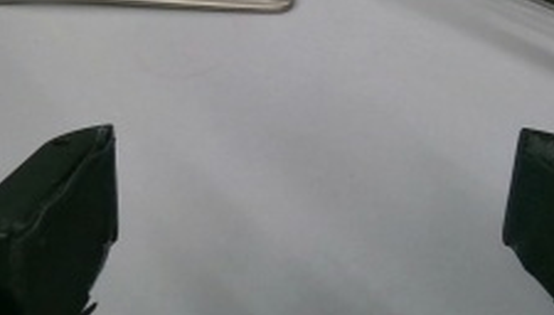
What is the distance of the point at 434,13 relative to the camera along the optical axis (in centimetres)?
19.2

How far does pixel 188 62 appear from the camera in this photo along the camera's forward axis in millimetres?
187

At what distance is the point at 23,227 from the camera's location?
62 mm

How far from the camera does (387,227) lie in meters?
0.145

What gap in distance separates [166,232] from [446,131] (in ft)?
0.286

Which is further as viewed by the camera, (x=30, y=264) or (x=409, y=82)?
(x=409, y=82)

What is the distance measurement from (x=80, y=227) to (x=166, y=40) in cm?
13.1

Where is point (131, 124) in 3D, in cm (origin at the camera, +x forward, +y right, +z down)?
(17.3, -4.7, -1.1)

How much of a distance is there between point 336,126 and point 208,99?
0.142ft

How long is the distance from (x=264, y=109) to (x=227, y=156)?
21 millimetres

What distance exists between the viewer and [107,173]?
0.082 metres

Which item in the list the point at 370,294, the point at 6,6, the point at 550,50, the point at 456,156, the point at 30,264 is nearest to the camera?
the point at 30,264

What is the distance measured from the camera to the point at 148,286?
0.141 meters

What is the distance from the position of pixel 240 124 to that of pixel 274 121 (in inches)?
0.43

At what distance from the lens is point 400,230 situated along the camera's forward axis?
5.69 inches

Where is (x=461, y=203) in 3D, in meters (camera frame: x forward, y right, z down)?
(0.148, 0.050, 0.012)

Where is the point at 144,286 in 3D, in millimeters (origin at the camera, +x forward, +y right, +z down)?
(141, -35, 33)

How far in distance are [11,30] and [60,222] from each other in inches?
6.54

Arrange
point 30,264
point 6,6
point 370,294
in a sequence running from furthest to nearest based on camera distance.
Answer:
point 6,6, point 370,294, point 30,264

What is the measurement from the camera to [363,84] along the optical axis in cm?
17.5

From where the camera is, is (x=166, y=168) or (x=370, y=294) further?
(x=166, y=168)

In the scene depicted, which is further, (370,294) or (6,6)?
(6,6)

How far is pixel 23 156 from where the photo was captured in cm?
16.9
